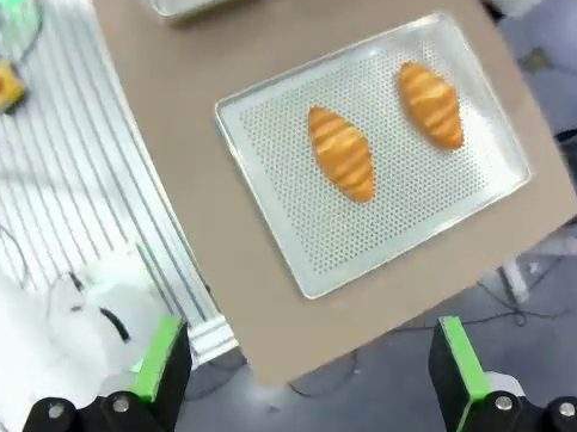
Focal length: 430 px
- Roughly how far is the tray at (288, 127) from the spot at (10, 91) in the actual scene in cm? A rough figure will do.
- 54 cm.
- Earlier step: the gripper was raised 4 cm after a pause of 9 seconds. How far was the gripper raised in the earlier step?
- 4 cm
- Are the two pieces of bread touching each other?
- No, there is a gap between them.
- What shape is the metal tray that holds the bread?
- It is a rectangle with slightly rounded corners.
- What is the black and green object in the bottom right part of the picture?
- It is one of the gripper's fingers.
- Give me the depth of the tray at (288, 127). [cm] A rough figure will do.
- 60 cm.
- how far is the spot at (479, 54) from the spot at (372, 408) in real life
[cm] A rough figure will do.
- 132 cm.
